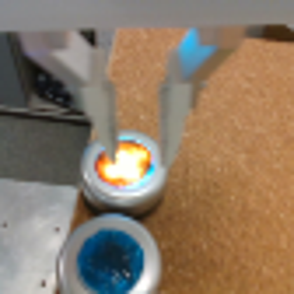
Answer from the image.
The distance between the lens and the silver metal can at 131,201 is 0.264 meters.
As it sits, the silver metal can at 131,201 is 0.039 meters tall.
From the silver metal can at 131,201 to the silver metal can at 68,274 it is 0.065 meters.
